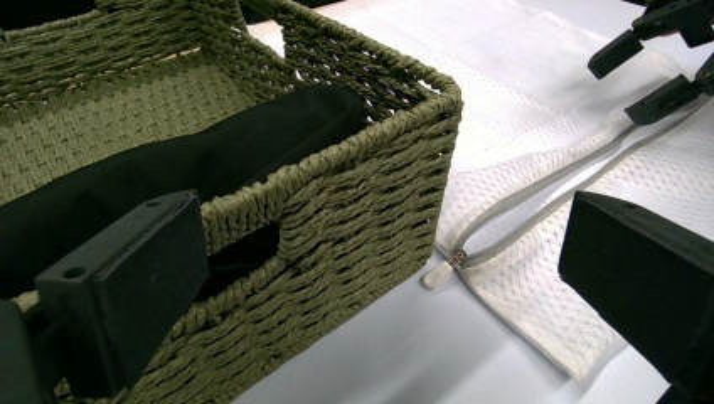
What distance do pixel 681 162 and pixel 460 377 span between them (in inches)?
10.03

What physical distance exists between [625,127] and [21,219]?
407 millimetres

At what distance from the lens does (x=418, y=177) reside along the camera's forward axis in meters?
0.162

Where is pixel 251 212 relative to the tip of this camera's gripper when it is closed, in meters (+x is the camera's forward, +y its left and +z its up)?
(0.000, 0.042, -0.001)

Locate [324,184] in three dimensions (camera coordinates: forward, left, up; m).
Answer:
(0.127, 0.011, 0.006)

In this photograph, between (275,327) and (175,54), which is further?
(175,54)

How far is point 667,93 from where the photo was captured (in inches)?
11.48

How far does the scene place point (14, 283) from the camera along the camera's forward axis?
0.399ft

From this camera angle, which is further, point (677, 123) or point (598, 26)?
point (598, 26)

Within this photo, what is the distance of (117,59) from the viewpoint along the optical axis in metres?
0.364

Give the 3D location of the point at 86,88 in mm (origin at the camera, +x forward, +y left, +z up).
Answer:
(360, 269, 113)

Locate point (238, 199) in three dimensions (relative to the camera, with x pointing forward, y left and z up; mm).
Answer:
(107, 35, 1)

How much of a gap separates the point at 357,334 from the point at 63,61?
0.372 m

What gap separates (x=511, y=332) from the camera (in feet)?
0.655

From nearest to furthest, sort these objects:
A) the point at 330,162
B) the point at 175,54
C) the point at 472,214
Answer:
1. the point at 330,162
2. the point at 472,214
3. the point at 175,54

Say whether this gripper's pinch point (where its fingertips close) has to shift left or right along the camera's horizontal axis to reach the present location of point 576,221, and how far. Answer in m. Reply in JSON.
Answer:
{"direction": "right", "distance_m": 0.043}

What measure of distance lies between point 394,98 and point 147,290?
0.136 m

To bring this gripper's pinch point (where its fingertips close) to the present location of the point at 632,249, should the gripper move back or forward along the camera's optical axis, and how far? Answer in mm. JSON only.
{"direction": "back", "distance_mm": 39}

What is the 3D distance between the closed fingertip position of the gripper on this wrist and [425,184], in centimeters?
6.3

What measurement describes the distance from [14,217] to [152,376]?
7.3cm

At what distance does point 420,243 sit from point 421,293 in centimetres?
3.4

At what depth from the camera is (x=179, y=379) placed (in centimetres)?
14.5

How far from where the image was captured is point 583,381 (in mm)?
183

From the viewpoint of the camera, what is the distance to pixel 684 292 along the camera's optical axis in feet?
0.206

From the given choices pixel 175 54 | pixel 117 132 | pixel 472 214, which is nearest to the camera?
pixel 472 214

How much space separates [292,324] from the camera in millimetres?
173

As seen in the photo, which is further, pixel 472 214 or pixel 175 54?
pixel 175 54
